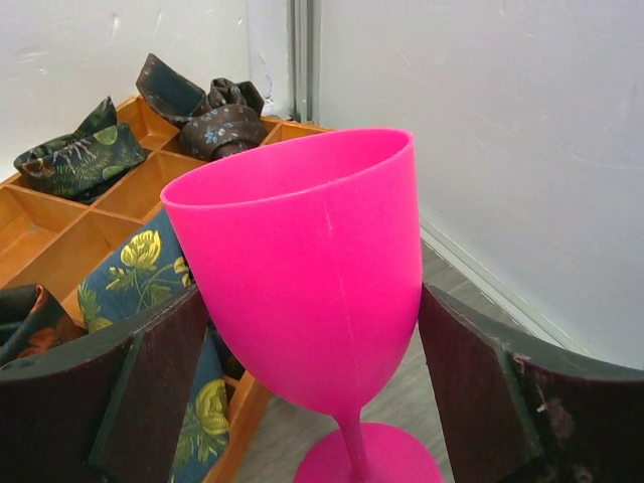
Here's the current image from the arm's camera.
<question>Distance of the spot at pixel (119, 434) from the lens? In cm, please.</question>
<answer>Approximately 8.5 cm.</answer>
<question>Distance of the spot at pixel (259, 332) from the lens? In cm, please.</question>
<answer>Approximately 11.3 cm.</answer>
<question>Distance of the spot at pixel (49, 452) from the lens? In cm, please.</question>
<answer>Approximately 6.5 cm.</answer>
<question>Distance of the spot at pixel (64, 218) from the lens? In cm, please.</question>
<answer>Approximately 30.9 cm.</answer>
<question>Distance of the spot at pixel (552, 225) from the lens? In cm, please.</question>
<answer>Approximately 30.4 cm.</answer>
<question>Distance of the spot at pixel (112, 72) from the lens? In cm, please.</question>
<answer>Approximately 39.9 cm.</answer>
